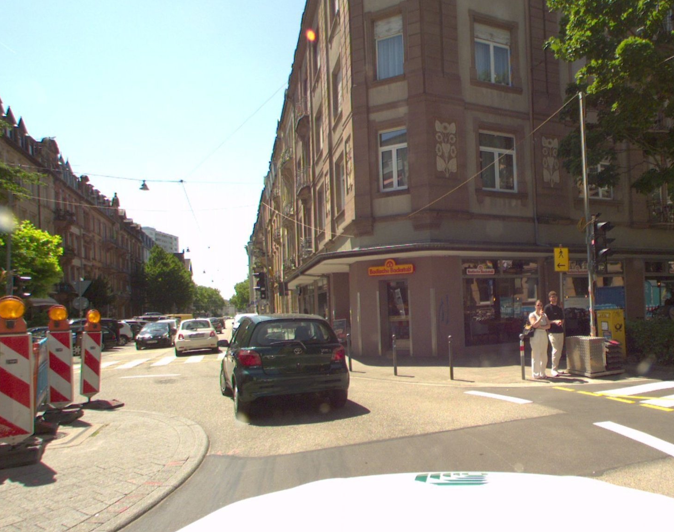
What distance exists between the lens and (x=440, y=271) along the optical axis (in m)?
13.4

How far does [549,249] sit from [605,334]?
12.8ft

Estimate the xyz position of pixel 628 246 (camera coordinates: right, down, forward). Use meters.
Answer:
(10.95, -0.83, 15.12)

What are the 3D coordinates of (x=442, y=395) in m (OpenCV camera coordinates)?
(1.84, 2.23, 7.53)

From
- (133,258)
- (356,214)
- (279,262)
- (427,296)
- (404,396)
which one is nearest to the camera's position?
(404,396)

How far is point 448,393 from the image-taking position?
25.1ft

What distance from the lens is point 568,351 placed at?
931 centimetres

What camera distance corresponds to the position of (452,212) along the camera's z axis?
13.8m

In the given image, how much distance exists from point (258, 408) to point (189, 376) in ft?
22.8

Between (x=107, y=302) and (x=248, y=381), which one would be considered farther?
(x=107, y=302)

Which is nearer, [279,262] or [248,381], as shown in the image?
[248,381]

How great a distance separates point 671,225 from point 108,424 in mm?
18270

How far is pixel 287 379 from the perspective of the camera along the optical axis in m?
6.49

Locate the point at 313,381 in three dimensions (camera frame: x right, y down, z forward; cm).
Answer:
(-29, 162, 656)

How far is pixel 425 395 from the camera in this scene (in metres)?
7.65

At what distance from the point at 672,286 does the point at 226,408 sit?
17.6 m

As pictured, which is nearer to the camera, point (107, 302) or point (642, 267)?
point (642, 267)

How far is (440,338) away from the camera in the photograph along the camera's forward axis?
13.3 m

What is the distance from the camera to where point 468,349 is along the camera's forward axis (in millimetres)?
13349

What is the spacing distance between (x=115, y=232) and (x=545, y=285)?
76220mm

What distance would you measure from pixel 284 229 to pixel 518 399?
3363 cm

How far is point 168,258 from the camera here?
3403 inches

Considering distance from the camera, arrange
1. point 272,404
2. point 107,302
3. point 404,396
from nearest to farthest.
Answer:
point 272,404 < point 404,396 < point 107,302
